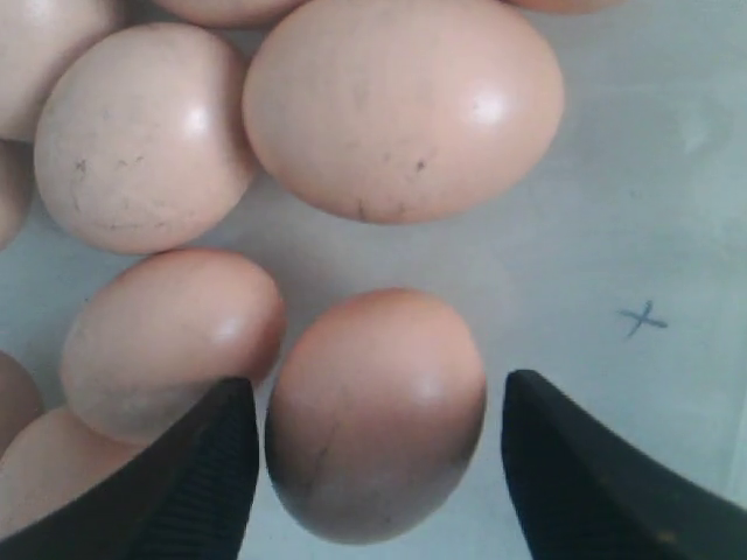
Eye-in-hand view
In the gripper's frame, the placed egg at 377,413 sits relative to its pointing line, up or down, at 1.4cm up.
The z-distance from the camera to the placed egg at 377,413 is 9.8cm.
